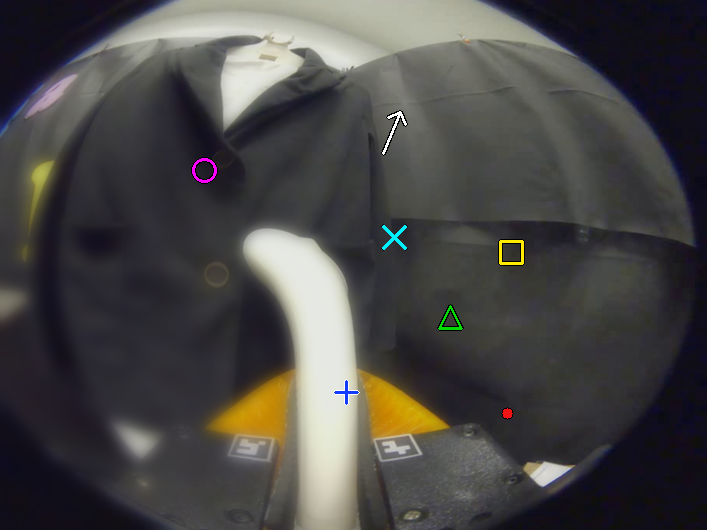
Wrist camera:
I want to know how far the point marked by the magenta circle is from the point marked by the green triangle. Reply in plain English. roughly 47.5 cm
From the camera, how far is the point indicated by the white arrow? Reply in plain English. Somewhere near 52.2 cm.
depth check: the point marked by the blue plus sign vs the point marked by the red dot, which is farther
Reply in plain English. My answer is the point marked by the red dot.
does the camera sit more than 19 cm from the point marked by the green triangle Yes.
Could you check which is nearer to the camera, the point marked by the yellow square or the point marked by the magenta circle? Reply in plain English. It's the point marked by the magenta circle.
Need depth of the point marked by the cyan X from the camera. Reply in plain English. It's about 53.1 cm away.
